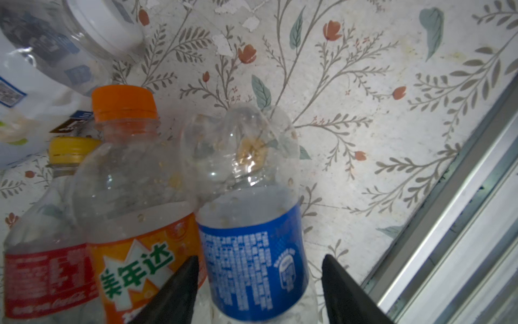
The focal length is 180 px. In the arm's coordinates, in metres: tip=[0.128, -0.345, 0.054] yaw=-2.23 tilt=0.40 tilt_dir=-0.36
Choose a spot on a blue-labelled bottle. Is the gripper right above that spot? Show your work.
Blue-labelled bottle: at (263, 260)
Spot straight below the gripper: (257, 267)
Error right in the image ≈ 0.004 m
Error up in the image ≈ 0.014 m
Image right, in the arm's axes = (cos(yaw), sin(yaw)) = (cos(-2.23), sin(-2.23)) = (-0.612, -0.790)
Image up, in the arm's axes = (-sin(yaw), cos(yaw)) = (0.790, -0.612)
Move = error right * image right + error up * image up = 0.004 * (-0.612, -0.790) + 0.014 * (0.790, -0.612) = (0.009, -0.012) m
Target = tip + move = (0.128, -0.345) + (0.009, -0.012) = (0.137, -0.357) m
Length of the move = sqrt(0.009^2 + (-0.012)^2) = 0.015 m
Lined up (within 0.02 m)? 0.015 < 0.02, so yes
